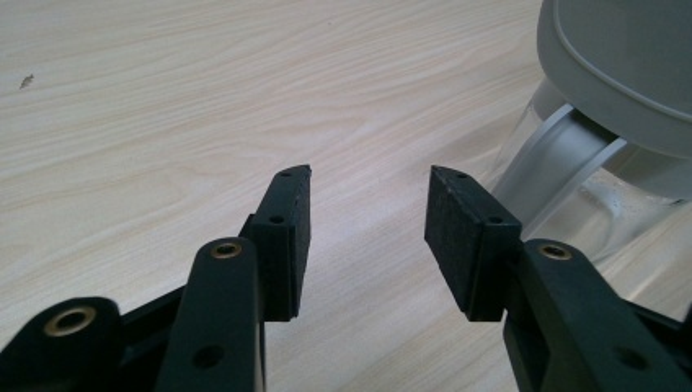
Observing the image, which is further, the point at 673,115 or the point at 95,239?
the point at 95,239

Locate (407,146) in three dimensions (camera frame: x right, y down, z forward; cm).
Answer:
(4.1, -3.2, 23.2)

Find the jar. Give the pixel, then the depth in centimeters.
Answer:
(588, 203), 14.5 centimeters

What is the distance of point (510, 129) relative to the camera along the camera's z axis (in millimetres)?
250

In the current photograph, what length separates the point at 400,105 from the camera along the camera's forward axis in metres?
0.258

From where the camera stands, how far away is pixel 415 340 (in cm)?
15.8

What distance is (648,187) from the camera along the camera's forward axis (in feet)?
0.426

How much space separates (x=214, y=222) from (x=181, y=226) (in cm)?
1.6

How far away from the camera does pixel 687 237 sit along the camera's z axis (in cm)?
20.3

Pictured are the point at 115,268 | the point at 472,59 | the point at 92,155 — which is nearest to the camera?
the point at 115,268

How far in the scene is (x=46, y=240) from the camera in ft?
0.565

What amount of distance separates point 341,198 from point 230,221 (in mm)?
62

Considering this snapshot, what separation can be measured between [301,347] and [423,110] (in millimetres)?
181

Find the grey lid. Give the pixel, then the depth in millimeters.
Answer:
[621,66], 102 millimeters

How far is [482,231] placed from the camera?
0.259ft

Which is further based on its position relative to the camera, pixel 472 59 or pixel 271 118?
pixel 472 59

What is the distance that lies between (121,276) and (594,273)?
18.3 cm

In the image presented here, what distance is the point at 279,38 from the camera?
300 millimetres

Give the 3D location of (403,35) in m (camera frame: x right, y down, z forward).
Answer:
(0.054, -0.146, 0.320)
